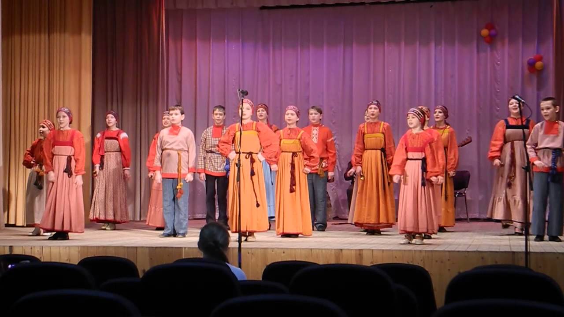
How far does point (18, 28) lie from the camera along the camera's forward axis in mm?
10594

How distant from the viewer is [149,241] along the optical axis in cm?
736

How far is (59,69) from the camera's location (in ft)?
34.6

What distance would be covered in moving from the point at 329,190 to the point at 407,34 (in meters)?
3.01

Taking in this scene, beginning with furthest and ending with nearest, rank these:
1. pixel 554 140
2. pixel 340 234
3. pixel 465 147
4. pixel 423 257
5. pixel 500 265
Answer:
pixel 465 147 → pixel 340 234 → pixel 554 140 → pixel 423 257 → pixel 500 265

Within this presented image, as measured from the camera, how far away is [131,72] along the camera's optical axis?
11.7 meters

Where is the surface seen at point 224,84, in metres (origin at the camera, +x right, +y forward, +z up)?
(-1.04, 12.34, 1.33)

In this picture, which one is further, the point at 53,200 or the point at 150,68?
the point at 150,68

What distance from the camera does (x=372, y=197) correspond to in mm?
8531

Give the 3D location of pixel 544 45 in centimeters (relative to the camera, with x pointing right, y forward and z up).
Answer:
(426, 1114, 184)

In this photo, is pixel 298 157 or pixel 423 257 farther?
pixel 298 157

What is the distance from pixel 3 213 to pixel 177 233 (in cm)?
327

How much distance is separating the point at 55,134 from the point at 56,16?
3362mm

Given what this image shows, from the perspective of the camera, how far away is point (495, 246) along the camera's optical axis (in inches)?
261

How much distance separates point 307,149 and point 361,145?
75cm

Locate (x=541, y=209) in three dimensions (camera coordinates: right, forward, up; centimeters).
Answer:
(283, 750, -56)

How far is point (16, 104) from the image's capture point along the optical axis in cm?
1055

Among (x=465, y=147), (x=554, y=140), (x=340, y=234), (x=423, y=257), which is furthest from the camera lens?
(x=465, y=147)

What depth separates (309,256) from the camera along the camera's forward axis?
21.1 feet

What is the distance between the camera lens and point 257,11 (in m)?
12.2

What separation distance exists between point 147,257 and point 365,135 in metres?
3.34

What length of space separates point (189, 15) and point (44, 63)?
115 inches

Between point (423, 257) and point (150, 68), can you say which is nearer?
point (423, 257)
